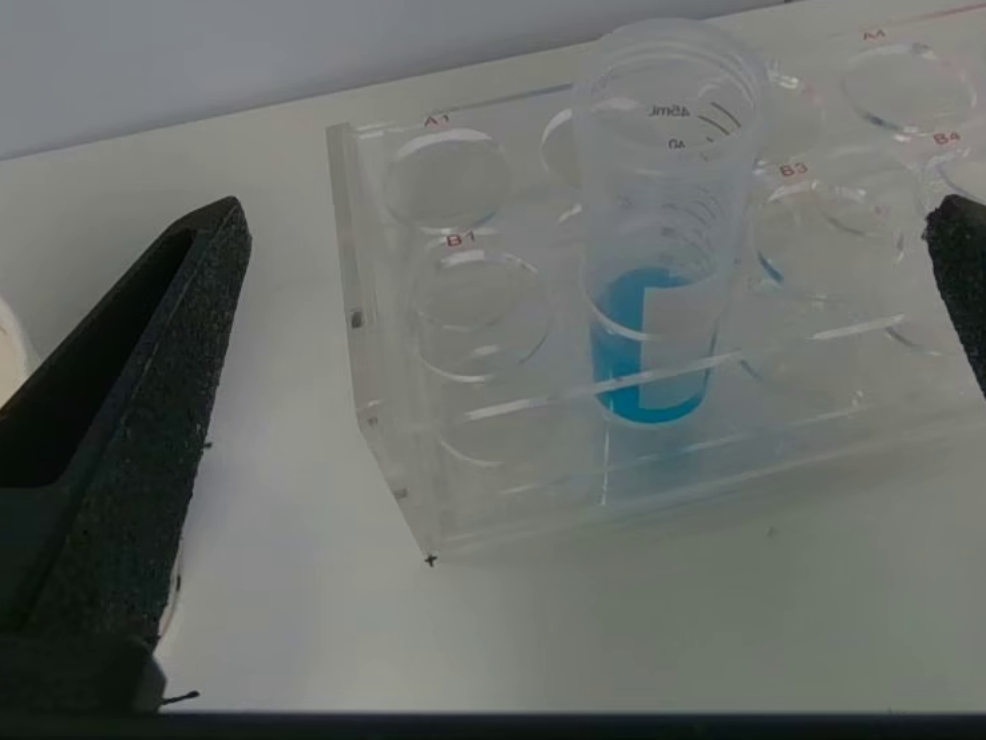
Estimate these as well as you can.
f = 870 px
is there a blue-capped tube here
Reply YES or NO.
NO.
Where in the image can you see the blue tube?
(656,340)
